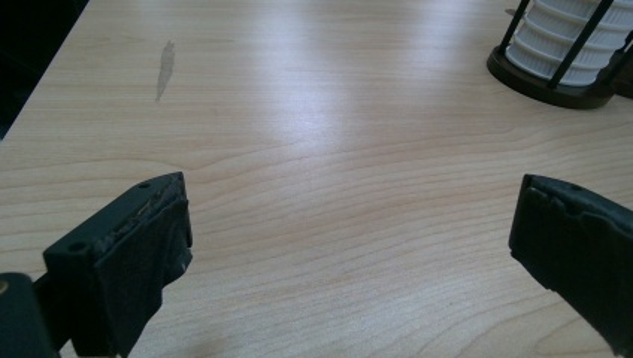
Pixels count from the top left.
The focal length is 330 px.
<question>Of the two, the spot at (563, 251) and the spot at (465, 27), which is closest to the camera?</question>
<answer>The spot at (563, 251)</answer>
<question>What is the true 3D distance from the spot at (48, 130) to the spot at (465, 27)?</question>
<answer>426 millimeters</answer>
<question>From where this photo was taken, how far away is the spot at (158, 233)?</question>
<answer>72 millimeters</answer>
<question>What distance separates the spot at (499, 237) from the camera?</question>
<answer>161 millimeters</answer>
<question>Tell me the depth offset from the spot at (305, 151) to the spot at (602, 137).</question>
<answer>54 millimeters</answer>
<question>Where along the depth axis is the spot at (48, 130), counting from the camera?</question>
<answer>177 millimeters</answer>
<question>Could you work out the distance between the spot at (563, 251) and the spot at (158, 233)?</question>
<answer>90 millimeters</answer>
